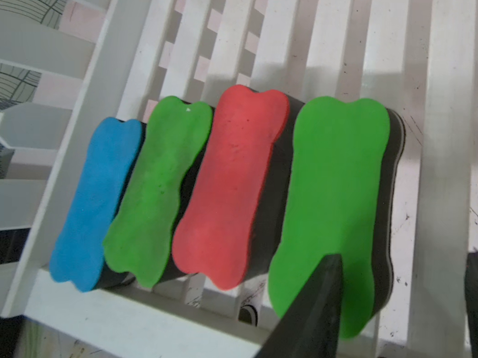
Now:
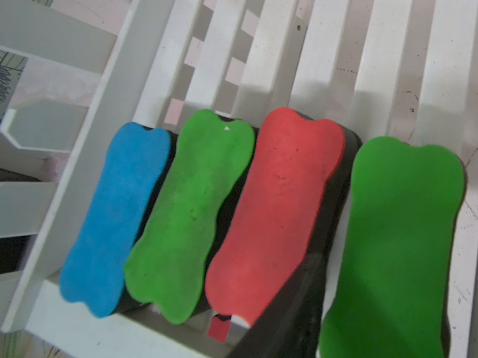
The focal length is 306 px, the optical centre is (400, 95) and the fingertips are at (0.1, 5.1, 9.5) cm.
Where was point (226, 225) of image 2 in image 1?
[189, 194]
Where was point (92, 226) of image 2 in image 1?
[76, 212]
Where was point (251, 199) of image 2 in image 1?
[209, 168]
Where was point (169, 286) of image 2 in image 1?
[141, 254]
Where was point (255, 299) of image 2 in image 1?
[215, 255]
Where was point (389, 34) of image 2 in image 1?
[334, 13]
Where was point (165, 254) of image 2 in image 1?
[138, 227]
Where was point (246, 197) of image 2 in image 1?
[205, 167]
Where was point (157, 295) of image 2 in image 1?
[132, 264]
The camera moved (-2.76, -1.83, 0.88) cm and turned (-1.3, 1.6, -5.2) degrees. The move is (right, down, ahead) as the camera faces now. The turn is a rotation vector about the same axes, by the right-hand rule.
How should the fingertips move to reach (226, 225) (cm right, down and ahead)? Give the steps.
In image 1: (189, 194)
Lens distortion: small
With the camera's turn undone = (189, 194) rotated by (1.3, -1.6, 5.2) degrees = (170, 168)
Disparity in y = 168 − 225 = -57 px
Pixels from centre = 168 − 95 = 73 px
Depth = (focal length × move down − pixels from centre × move ahead) / disparity = (306 × (-1.83) − 73 × 0.88) / (-57) = (-559.98 − 64.24) / (-57) = -624.22 / (-57) = 11.0 cm
Right of the camera ≈ -6.3 cm
Down from the camera ≈ 4.4 cm
From the fingertips = (right, down, depth) − fingertips = (-6.3, 4.4, 11.0) − (0.1, 5.1, 9.5) = (-6.4, -0.7, 1.5) cm
Between the fingers? no
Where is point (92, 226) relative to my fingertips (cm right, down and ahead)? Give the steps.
In image 1: (76, 212)
Lens distortion: small
With the camera's turn undone = (76, 212) rotated by (1.3, -1.6, 5.2) degrees = (51, 177)
Disparity in y = 177 − 226 = -49 px
Pixels from centre = 177 − 95 = 82 px
Depth = (focal length × move down − pixels from centre × move ahead) / disparity = (306 × (-1.83) − 82 × 0.88) / (-49) = (-559.98 − 72.16) / (-49) = -632.14 / (-49) = 12.9 cm
Right of the camera ≈ -13.0 cm
Down from the camera ≈ 5.2 cm
From the fingertips = (right, down, depth) − fingertips = (-13.0, 5.2, 12.9) − (0.1, 5.1, 9.5) = (-13.1, 0.1, 3.4) cm
Between the fingers? no
